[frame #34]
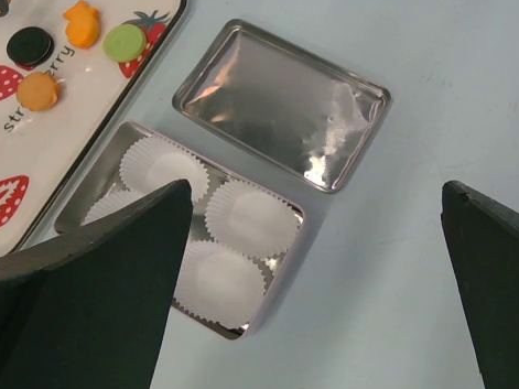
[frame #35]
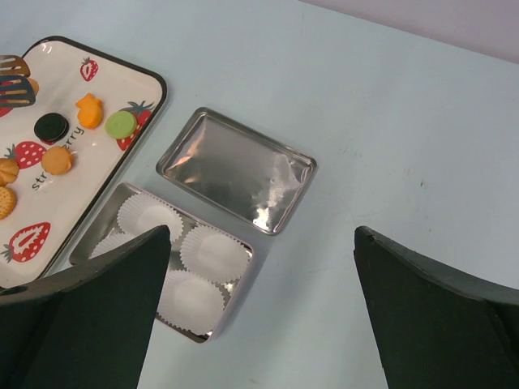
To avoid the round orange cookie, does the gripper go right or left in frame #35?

Right

